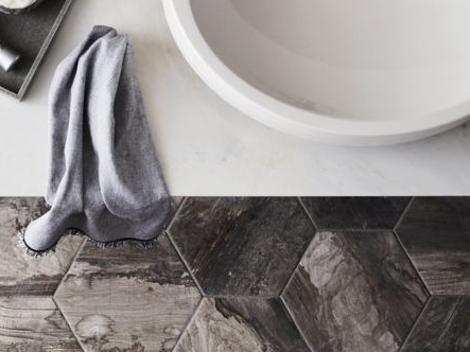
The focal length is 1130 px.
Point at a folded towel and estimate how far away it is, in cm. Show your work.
Location: (100, 152)
Opposite edges: (100, 27), (100, 243)
Size in pixels = 243 − 27 = 216 px
Actual size ≈ 27.4 cm
Distance = focal length × actual size ÷ size in pixels = 1130 × 27.4 ÷ 216 = 143.3 cm
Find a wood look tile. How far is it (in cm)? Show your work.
Location: (242, 243)
Opposite edges: (175, 242), (308, 243)
Size in pixels = √((308 − 175)² + (243 − 242)²) = 133 px
Actual size ≈ 23.9 cm
Distance = focal length × actual size ÷ size in pixels = 1130 × 23.9 ÷ 133 = 203.1 cm
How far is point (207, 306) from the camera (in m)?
2.030
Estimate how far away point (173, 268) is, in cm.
202.9
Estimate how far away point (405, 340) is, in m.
2.027
